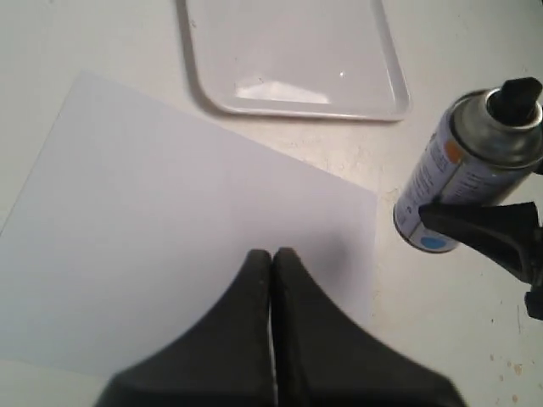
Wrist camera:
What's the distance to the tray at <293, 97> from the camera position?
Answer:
16.8 in
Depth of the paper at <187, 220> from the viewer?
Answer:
13.2 in
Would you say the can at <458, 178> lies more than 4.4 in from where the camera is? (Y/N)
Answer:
Y
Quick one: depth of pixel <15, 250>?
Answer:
10.9 in
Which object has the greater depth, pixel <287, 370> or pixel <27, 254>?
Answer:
pixel <27, 254>
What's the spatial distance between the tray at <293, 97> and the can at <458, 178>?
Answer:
8.6 in
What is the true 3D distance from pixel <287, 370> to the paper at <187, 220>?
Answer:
10.5 in
